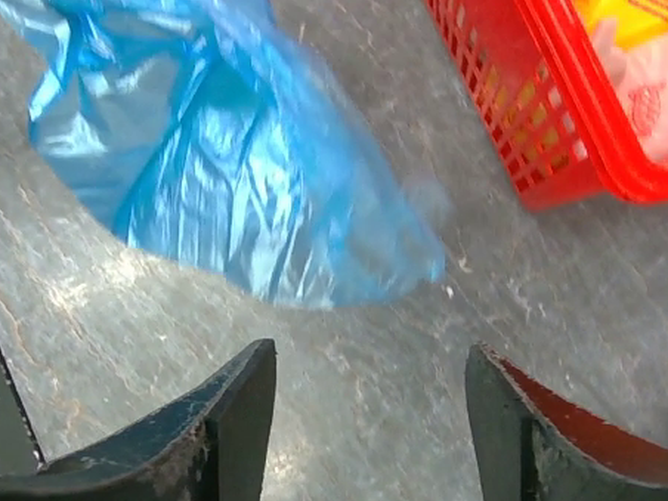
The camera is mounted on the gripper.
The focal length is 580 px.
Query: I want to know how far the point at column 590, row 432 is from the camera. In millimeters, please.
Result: Roughly 84 millimeters.
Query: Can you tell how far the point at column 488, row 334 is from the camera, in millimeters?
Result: Roughly 457 millimeters.
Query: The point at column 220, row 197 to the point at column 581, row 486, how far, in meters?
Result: Roughly 0.132 meters.
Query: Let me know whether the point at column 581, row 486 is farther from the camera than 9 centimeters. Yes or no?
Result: No.
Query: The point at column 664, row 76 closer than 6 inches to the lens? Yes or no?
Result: No.
